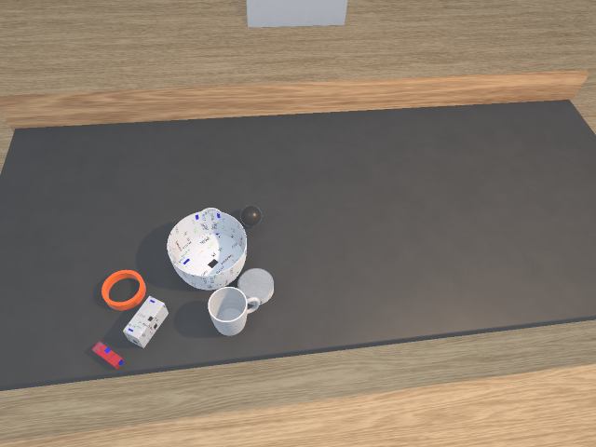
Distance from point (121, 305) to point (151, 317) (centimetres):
9.6
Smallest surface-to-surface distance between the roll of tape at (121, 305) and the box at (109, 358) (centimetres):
8.4
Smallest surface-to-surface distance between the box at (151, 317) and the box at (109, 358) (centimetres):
3.9
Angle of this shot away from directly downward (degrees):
36
